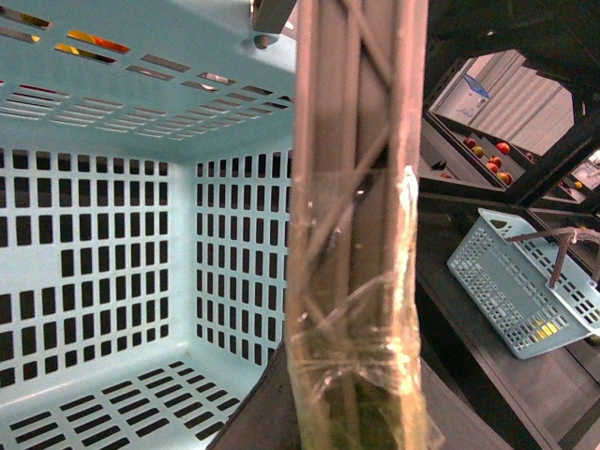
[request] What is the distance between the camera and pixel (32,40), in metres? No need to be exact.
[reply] 0.15
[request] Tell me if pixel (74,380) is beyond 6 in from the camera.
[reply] Yes.
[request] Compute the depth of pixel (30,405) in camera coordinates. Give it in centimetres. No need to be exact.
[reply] 28
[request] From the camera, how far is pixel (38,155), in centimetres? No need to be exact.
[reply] 28
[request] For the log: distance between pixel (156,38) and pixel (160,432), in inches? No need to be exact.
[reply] 10
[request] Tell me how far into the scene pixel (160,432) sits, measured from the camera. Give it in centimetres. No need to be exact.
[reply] 27
